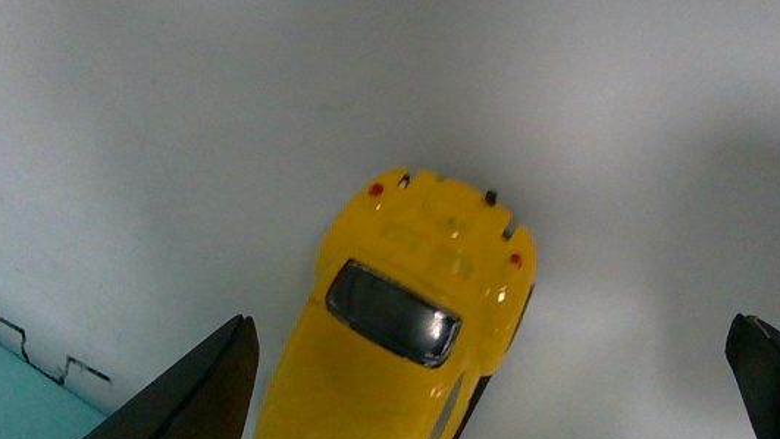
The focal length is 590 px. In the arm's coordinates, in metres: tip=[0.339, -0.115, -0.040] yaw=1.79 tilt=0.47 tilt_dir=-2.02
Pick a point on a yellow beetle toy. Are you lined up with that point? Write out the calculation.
Yellow beetle toy: pixel (395, 381)
Where the gripper would land: (487, 312)
Offset right in the picture ≈ -0.014 m
Offset up in the picture ≈ -0.013 m
Picture right, in the arm's axes = (cos(yaw), sin(yaw)) = (cos(1.79), sin(1.79)) = (-0.217, 0.976)
Picture up, in the arm's axes = (-sin(yaw), cos(yaw)) = (-0.976, -0.217)
Move = offset right · picture right + offset up · picture up = -0.014 · (-0.217, 0.976) + (-0.013) · (-0.976, -0.217) = (0.016, -0.011) m
Target = tip + move = (0.339, -0.115) + (0.016, -0.011) = (0.355, -0.126) m
Length of the move = √(0.016² + (-0.011)²) = 0.019 m
Lined up (within 0.02 m)? 0.019 < 0.02, so yes
